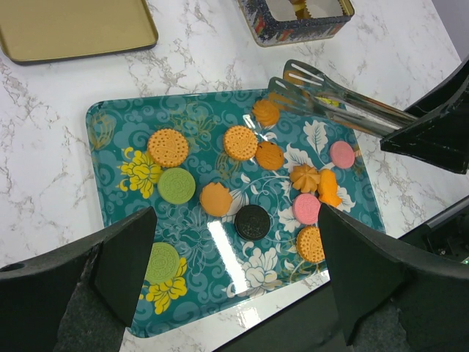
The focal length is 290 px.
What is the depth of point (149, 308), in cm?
30.9
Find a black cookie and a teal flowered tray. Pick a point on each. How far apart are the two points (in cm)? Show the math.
Black cookie: pixel (251, 220), depth ≈ 35.8 cm
Teal flowered tray: pixel (225, 270), depth ≈ 34.7 cm
Gap in the image plane ≈ 6.8 cm
Depth gap = 35.8 - 34.7 = 1.1 cm
Total distance = sqrt(gap in the image plane^2 + depth gap^2) = sqrt(6.8^2 + 1.1^2) = 6.9 cm
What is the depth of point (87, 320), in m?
0.083
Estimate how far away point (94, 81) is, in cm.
34.7
